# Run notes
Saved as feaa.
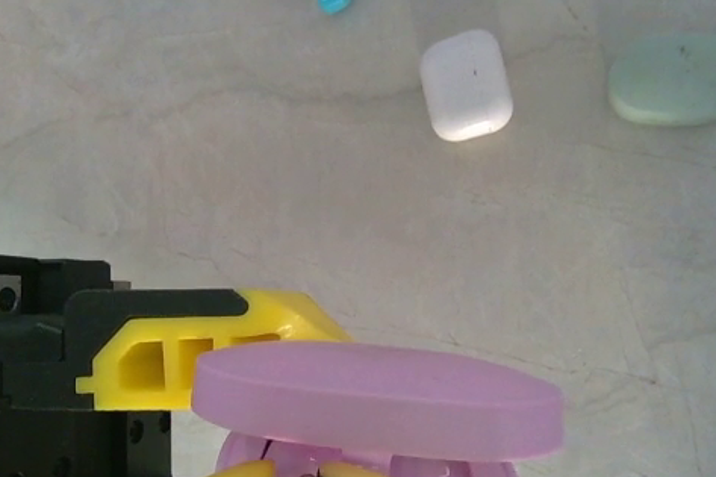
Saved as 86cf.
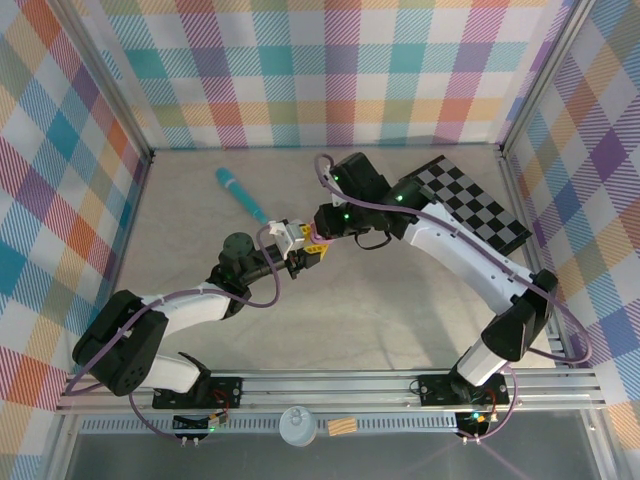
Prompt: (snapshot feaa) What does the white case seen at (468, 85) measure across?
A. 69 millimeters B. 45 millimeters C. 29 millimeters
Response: B

